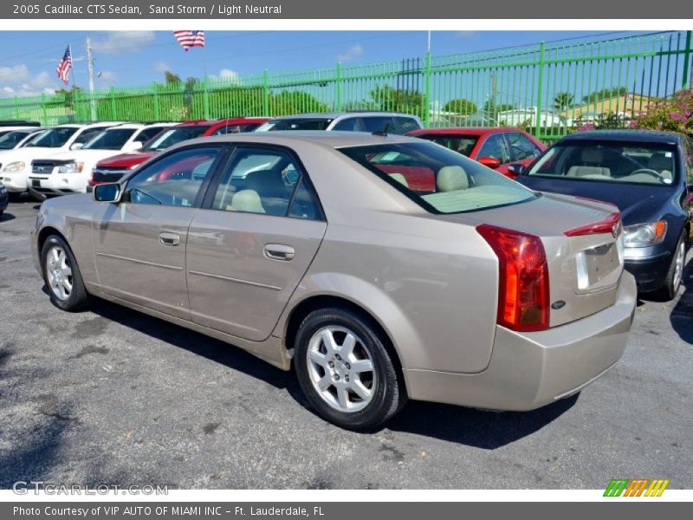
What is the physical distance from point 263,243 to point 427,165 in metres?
1.16

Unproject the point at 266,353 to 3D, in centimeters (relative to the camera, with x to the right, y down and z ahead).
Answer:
(-49, 57, 394)

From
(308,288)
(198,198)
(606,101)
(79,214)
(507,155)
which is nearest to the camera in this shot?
(308,288)

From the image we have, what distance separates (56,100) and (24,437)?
2849 centimetres

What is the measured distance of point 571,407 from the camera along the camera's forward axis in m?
3.88

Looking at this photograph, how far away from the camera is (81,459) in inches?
130

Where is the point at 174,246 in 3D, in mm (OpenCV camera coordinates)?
(-1163, -91, 4328)

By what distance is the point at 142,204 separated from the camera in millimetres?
4734

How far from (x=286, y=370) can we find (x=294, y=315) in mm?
419

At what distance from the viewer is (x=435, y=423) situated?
147 inches

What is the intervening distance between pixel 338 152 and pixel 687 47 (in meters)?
9.65

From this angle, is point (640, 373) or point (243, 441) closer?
point (243, 441)

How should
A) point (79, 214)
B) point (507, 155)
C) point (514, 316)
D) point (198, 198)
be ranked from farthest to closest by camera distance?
point (507, 155)
point (79, 214)
point (198, 198)
point (514, 316)

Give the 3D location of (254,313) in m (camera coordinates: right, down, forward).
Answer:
(-0.56, 0.33, 3.91)

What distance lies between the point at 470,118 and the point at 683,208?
26.1 ft

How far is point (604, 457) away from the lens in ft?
10.9

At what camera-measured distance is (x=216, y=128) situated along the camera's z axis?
12.2 metres

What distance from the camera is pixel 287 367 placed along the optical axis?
154 inches

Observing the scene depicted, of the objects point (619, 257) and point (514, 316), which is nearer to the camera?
point (514, 316)

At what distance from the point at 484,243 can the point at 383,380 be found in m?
0.91

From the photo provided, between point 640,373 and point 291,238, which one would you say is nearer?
point 291,238

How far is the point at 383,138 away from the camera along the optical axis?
429 cm

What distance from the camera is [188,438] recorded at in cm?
351
